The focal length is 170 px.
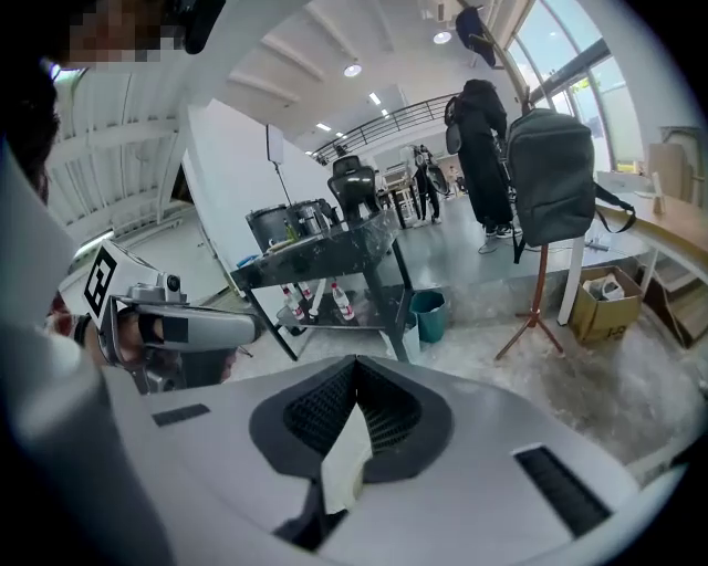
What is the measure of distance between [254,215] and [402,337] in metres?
1.97

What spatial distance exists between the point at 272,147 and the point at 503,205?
2250 mm

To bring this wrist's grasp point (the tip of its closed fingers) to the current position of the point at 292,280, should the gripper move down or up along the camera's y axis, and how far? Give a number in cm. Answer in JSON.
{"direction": "up", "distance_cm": 4.6}

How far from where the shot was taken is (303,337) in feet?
5.23

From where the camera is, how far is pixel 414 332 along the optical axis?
84.1cm

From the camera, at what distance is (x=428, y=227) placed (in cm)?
249.3

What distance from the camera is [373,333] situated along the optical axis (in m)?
1.32

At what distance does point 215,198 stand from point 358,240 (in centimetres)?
157.0

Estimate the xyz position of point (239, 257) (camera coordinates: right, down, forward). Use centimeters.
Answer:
(-111.8, -20.7, 139.7)

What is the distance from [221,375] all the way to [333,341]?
1360 mm

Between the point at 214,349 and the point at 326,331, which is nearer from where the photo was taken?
the point at 214,349

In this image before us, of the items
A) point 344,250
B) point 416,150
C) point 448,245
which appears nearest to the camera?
point 344,250

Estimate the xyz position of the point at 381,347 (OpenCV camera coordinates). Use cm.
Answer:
(17.5, 50.1, 115.5)

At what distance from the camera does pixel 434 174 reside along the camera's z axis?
205.8 cm

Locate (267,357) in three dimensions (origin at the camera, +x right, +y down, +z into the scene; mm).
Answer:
(-901, 793, 1471)

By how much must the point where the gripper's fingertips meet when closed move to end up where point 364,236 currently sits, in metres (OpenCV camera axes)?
(0.030, -0.185, 0.401)

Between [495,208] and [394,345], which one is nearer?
[394,345]

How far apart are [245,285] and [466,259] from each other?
162.3cm

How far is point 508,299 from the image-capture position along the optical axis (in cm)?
85.0

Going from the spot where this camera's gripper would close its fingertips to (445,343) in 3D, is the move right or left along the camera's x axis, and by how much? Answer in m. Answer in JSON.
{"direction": "right", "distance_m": 0.579}

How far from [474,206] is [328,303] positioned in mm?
1584

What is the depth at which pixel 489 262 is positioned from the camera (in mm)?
1025

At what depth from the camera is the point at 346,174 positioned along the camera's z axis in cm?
155.6

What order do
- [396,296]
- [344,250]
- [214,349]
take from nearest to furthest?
[214,349]
[344,250]
[396,296]

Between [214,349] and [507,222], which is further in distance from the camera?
[507,222]

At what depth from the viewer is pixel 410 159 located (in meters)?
2.15

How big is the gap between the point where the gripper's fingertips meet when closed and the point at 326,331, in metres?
1.55
